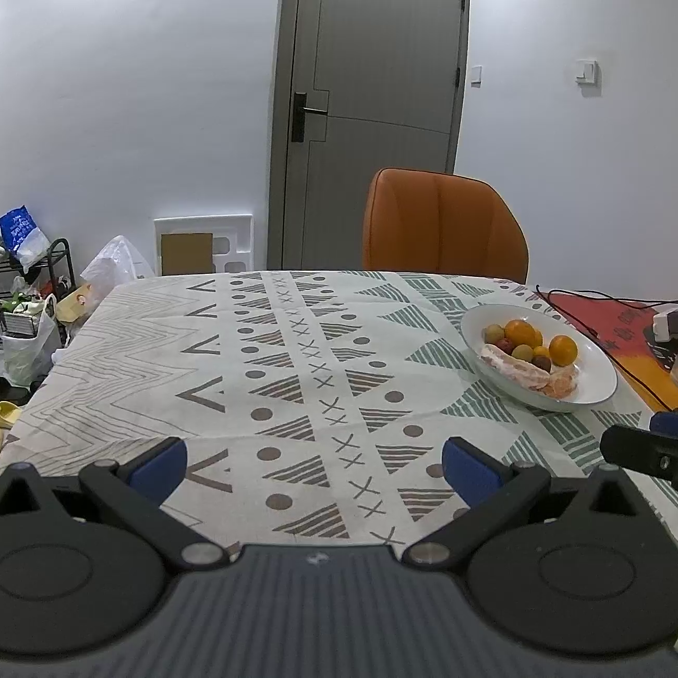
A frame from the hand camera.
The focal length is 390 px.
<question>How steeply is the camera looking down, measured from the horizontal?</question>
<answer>about 31°</answer>
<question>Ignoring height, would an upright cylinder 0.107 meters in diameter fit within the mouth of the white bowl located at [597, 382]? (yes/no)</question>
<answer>yes</answer>
